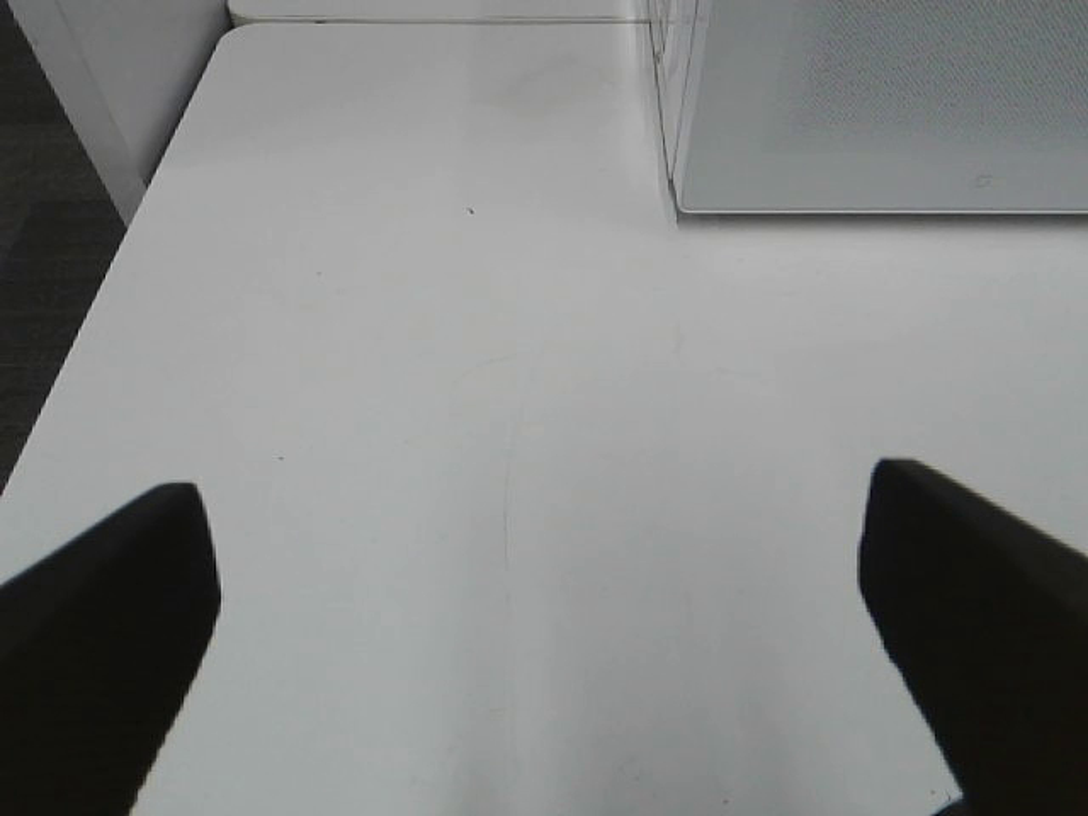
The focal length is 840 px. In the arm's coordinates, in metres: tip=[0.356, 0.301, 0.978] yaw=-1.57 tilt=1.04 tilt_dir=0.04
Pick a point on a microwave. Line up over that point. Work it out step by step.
Microwave: pixel (806, 106)
Spot straight below the gripper: below the picture
Offset right in the picture ≈ 0.138 m
Offset up in the picture ≈ 0.348 m
Picture right, in the arm's axes = (cos(yaw), sin(yaw)) = (cos(-1.57), sin(-1.57)) = (0.001, -1.000)
Picture up, in the arm's axes = (-sin(yaw), cos(yaw)) = (1.000, 0.001)
Move = offset right × picture right + offset up × picture up = 0.138 × (0.001, -1.000) + 0.348 × (1.000, 0.001) = (0.348, -0.138) m
Target = tip + move = (0.356, 0.301) + (0.348, -0.138) = (0.704, 0.163) m
Length of the move = √(0.348² + (-0.138)²) = 0.374 m
Already lined up (within 0.02 m)? 0.374 ≥ 0.02, so no
